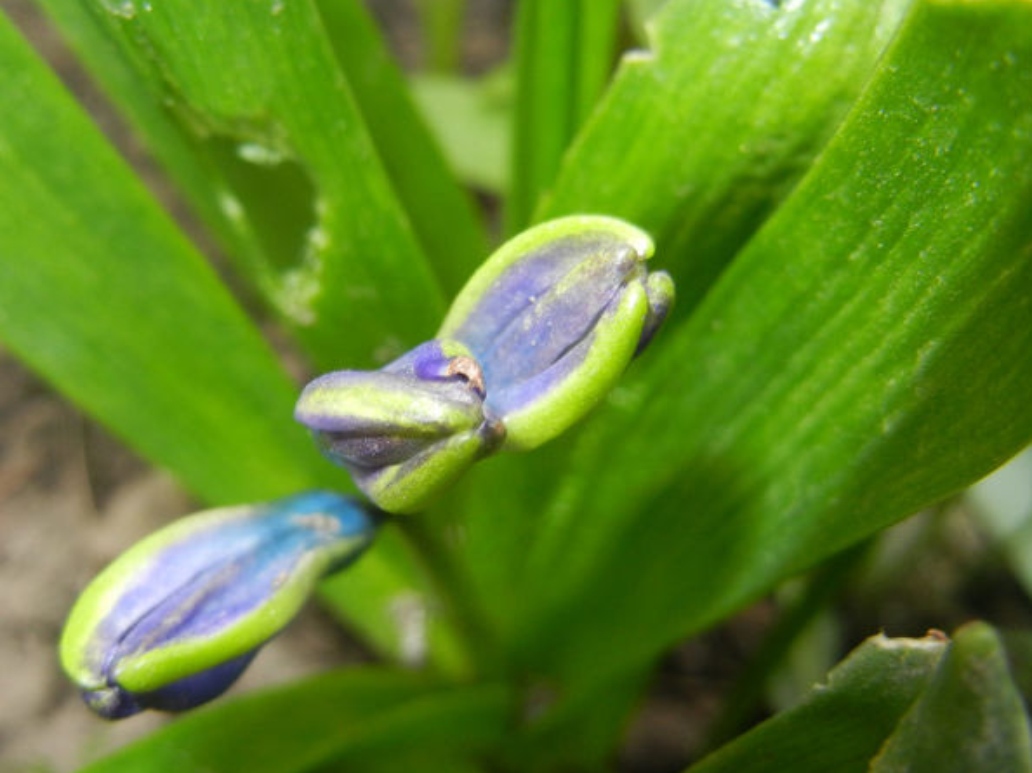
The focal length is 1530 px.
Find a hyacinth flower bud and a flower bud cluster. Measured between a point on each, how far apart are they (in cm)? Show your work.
Hyacinth flower bud: at (204, 600), depth ≈ 8.5 cm
Flower bud cluster: at (390, 457), depth ≈ 7.9 cm
Offset in the image plane ≈ 1.3 cm
Depth offset = 8.5 - 7.9 = 0.6 cm
Distance = √(offset in the image plane² + depth offset²) = √(1.3² + 0.6²) = 1.4 cm
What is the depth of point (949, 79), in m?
0.075
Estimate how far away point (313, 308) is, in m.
0.103
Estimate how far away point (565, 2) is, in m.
0.103
